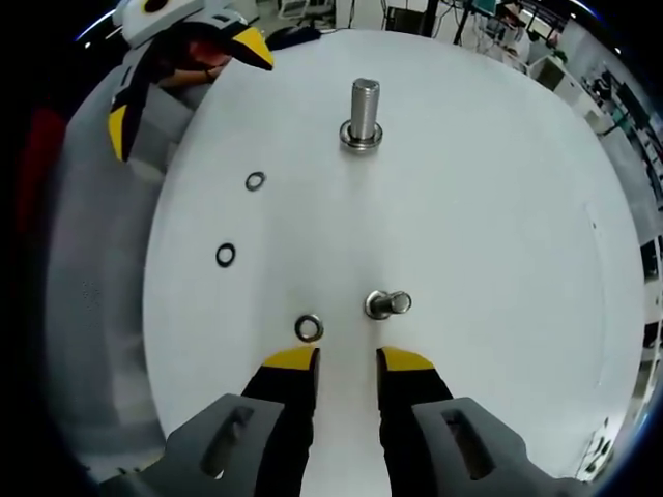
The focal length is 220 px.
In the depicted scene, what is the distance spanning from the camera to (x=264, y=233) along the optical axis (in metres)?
0.156

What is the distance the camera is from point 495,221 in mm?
155

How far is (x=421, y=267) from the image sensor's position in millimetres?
147

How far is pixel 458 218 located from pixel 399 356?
0.121m

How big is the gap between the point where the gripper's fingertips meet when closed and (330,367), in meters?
0.016

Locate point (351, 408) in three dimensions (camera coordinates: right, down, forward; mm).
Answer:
(9, 105, 122)

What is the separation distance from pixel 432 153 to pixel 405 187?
0.052 m

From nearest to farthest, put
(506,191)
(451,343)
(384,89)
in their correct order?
1. (451,343)
2. (506,191)
3. (384,89)

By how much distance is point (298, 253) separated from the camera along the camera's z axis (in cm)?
15.1

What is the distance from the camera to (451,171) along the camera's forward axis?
168 mm

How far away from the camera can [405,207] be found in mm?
159

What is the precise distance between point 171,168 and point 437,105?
31.3cm

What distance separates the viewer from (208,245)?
0.507ft

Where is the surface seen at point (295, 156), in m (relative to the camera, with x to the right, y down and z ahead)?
(-0.037, -0.083, 0.173)

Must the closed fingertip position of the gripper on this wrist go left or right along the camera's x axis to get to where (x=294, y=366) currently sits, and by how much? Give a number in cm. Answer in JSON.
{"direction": "left", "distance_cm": 2.3}

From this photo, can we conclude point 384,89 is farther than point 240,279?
Yes

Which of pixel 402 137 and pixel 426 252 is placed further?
pixel 402 137

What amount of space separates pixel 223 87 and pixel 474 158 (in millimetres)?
343

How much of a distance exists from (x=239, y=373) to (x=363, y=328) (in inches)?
3.71

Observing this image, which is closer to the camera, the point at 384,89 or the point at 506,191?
the point at 506,191

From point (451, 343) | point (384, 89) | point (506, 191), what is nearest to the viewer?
point (451, 343)

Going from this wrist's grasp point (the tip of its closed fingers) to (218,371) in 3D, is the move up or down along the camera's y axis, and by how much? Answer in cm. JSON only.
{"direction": "down", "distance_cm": 2.6}

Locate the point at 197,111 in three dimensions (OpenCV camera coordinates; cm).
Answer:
(-19.5, -19.6, 20.8)

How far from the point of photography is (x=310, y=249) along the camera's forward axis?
0.152 metres

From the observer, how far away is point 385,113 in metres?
0.188

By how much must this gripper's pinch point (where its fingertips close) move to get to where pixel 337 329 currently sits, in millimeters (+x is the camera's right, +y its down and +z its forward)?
(-5, -12, 12)

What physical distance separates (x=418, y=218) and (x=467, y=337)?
96 millimetres
